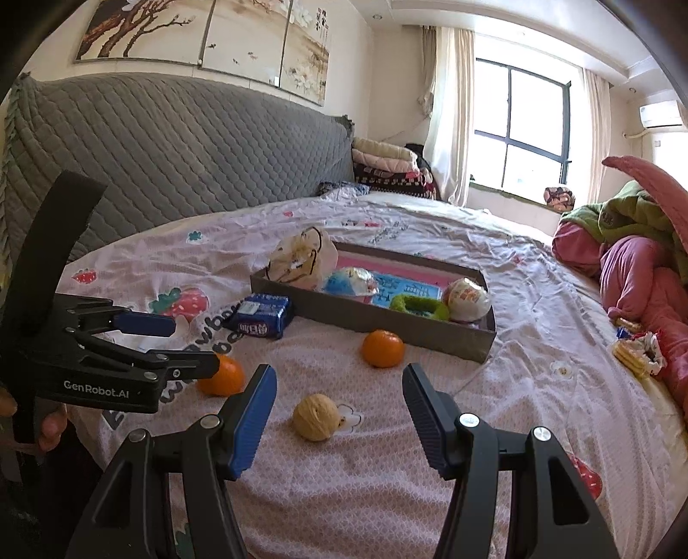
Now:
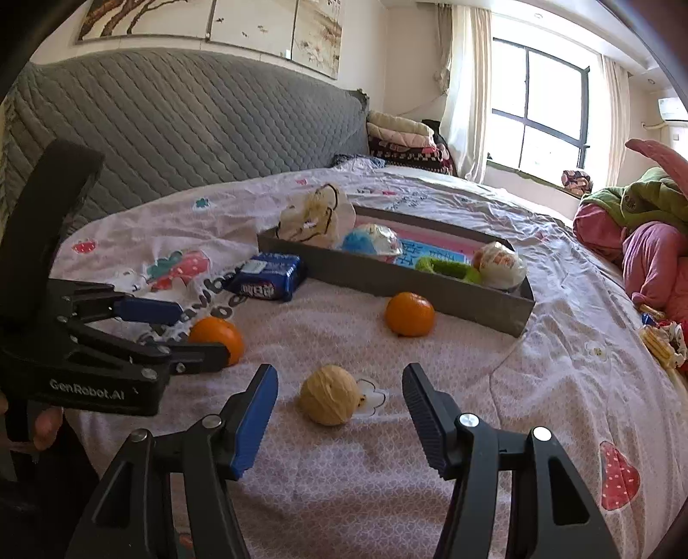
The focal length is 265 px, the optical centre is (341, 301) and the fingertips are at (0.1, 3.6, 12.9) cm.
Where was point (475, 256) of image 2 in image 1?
[444, 291]
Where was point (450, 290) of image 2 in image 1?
[419, 325]
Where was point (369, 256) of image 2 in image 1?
[348, 297]
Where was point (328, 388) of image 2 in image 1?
[314, 411]
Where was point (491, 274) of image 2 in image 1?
[458, 308]
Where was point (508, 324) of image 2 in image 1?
[473, 352]
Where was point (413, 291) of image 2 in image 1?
[386, 329]
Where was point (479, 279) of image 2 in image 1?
[447, 313]
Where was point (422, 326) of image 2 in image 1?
[393, 358]
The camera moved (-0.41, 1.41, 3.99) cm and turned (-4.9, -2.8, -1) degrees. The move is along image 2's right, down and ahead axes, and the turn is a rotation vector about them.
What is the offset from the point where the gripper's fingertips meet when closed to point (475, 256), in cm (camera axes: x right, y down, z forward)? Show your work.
In image 1: (444, 291)
Lens distortion: too large to triangulate
Depth by eye: about 26.1 cm
Right of the camera: about 14.7 cm
Down from the camera: about -4.9 cm
Offset = (right, down, depth) - fingertips = (14.7, -4.9, 26.1) - (0.1, 3.6, 12.9) = (14.6, -8.5, 13.2) cm
Between the fingers? no
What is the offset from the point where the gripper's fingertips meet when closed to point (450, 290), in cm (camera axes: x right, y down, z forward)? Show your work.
In image 1: (419, 325)
Lens distortion: too large to triangulate
Depth by eye: about 21.9 cm
Right of the camera: about 9.6 cm
Down from the camera: about -1.0 cm
Offset = (right, down, depth) - fingertips = (9.6, -1.0, 21.9) - (0.1, 3.6, 12.9) = (9.5, -4.6, 9.0) cm
Between the fingers? no
